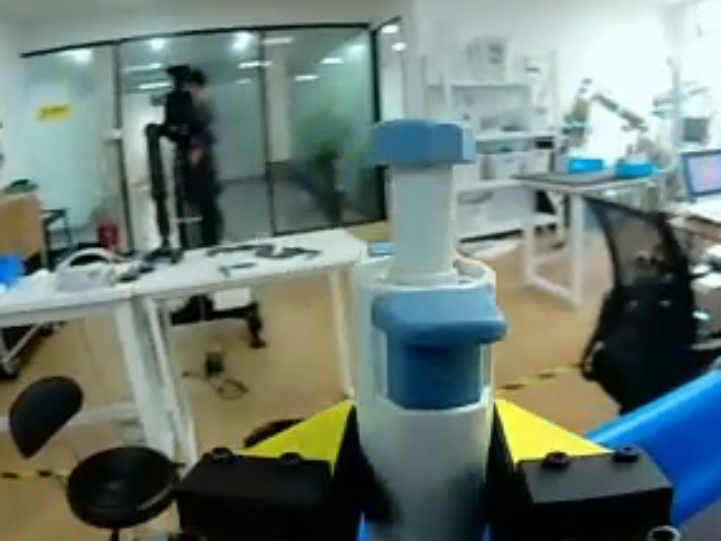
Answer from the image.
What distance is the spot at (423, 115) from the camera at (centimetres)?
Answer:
465 centimetres
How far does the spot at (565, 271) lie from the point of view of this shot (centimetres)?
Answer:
367 centimetres
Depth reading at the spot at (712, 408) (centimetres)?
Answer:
22 centimetres
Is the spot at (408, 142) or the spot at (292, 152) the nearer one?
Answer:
the spot at (408, 142)
